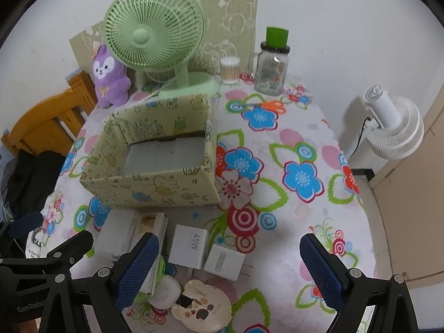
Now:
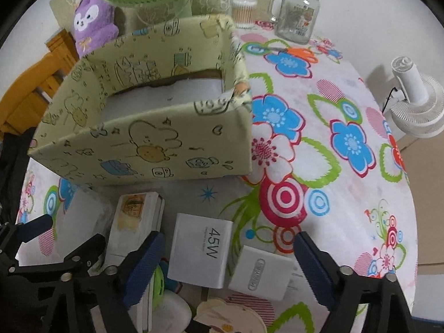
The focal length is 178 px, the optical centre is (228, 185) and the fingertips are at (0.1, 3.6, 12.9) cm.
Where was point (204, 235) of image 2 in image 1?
[191, 237]
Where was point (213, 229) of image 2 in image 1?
[195, 233]
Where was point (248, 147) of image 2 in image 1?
[214, 189]
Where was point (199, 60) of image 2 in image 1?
[191, 125]
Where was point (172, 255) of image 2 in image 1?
[171, 249]
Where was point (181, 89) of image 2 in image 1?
[179, 144]
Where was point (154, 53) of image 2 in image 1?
[161, 119]
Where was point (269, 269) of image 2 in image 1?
[228, 258]
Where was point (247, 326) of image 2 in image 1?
[217, 301]
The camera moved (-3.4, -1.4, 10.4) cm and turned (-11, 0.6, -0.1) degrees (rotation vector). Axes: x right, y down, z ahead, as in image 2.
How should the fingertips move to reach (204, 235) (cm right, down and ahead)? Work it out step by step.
In image 1: (191, 237)
Lens distortion: too large to triangulate
Estimated depth ≈ 13.3 cm
Right of the camera ≈ -1.8 cm
Down from the camera ≈ 3.9 cm
Offset = (right, down, depth) - fingertips = (-1.8, 3.9, 13.3) - (0.1, 3.6, 12.9) = (-1.9, 0.3, 0.4) cm
If I closed now, would that point be between the fingertips? yes
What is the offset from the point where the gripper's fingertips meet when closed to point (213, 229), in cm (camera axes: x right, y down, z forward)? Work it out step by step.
In image 1: (195, 233)
Lens distortion: small
With the camera's turn undone = (195, 233) rotated by (11, -0.6, 0.1) degrees = (194, 198)
Disparity in y = 198 - 229 = -31 px
Pixels from centre = 198 - 185 = 13 px
Depth = (focal length · move down - pixels from centre · move ahead) / disparity = (178 · (-1.4) - 13 · 10.4) / (-31) = (-249.2 - 135.2) / (-31) = -384.4 / (-31) = 12.4 cm
Right of the camera = (x - centre x) · depth / focal length = (213 - 228) · 12.4 / 178 = -1.0 cm
Down from the camera = (y - centre y) · depth / focal length = (229 - 185) · 12.4 / 178 = 3.1 cm
Offset = (right, down, depth) - fingertips = (-1.0, 3.1, 12.4) - (0.1, 3.6, 12.9) = (-1.1, -0.5, -0.5) cm
If I closed now, would that point be between the fingertips? yes
